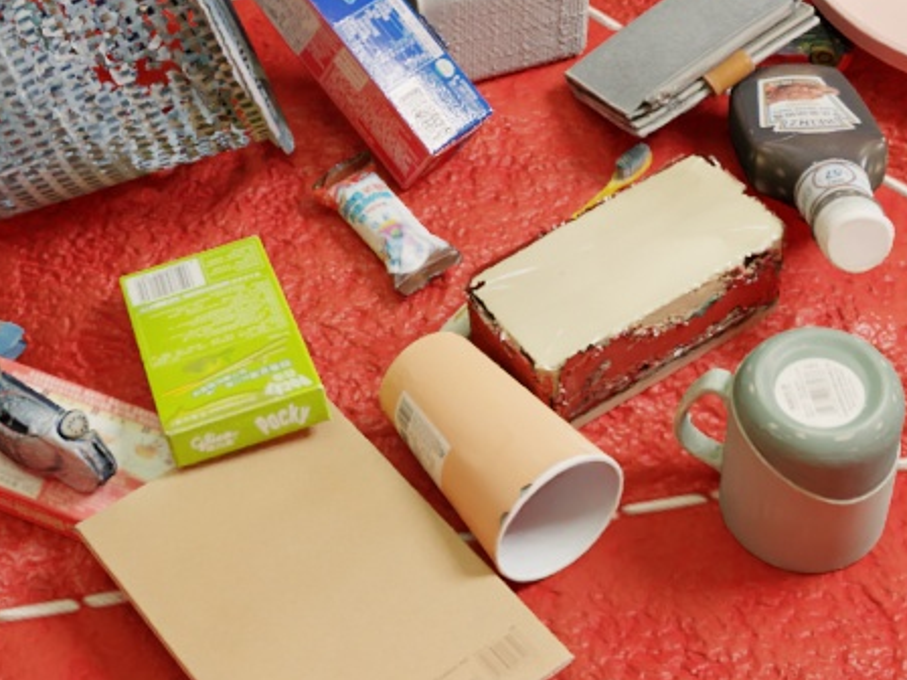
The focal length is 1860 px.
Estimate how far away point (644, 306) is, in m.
0.966
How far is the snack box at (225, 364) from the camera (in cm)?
100.7
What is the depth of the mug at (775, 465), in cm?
91.6
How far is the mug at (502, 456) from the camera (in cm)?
94.9
